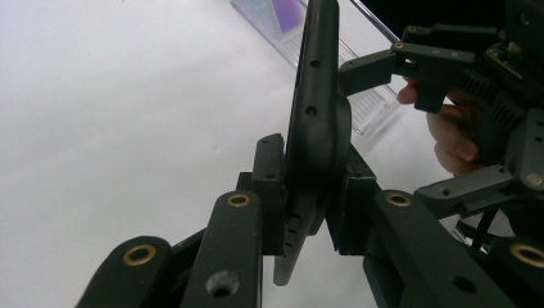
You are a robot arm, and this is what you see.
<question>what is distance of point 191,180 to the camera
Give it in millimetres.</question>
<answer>Looks like 241 millimetres.</answer>
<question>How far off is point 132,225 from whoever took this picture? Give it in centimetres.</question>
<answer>The camera is 20.9 centimetres from point 132,225.</answer>
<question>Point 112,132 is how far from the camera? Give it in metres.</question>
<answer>Close to 0.234 metres.</answer>
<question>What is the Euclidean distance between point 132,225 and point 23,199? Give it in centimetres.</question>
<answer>Straight line: 7.3 centimetres.</answer>
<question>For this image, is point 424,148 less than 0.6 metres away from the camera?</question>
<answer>yep</answer>
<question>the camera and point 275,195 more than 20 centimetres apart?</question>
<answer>nope</answer>
